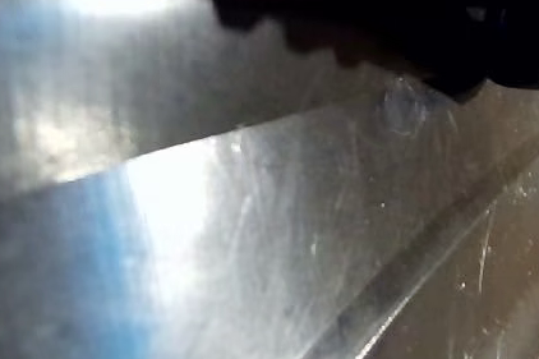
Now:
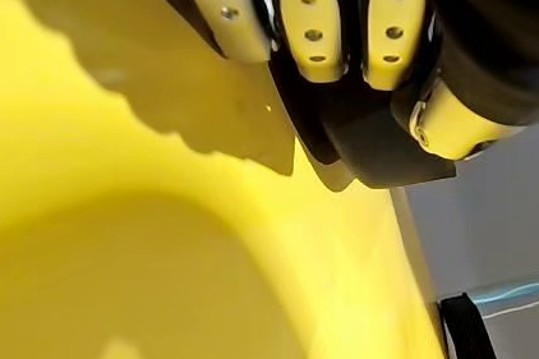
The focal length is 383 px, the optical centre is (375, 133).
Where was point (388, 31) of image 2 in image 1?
moved
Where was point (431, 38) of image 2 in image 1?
moved
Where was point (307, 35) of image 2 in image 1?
moved
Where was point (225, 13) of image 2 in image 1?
moved
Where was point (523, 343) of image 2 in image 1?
out of view
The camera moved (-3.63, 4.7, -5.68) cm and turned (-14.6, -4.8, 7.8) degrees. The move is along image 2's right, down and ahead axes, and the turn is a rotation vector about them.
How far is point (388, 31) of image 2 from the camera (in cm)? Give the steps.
Match in image 1: it moved, so can't triangulate
Depth by eye ≈ 8.6 cm
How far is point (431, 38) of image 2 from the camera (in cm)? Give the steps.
Match in image 1: it moved, so can't triangulate
Depth by eye ≈ 9.0 cm
